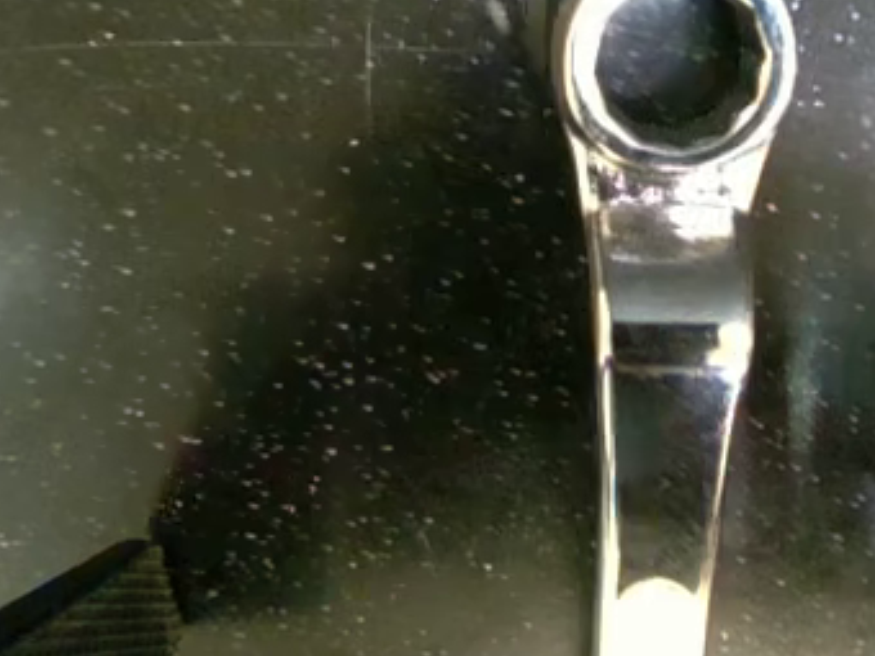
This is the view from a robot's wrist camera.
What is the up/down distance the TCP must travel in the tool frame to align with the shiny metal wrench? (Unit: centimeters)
4.6 up

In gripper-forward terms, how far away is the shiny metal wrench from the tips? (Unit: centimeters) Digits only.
1.0

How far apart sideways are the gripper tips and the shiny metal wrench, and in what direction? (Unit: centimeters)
1.0 right

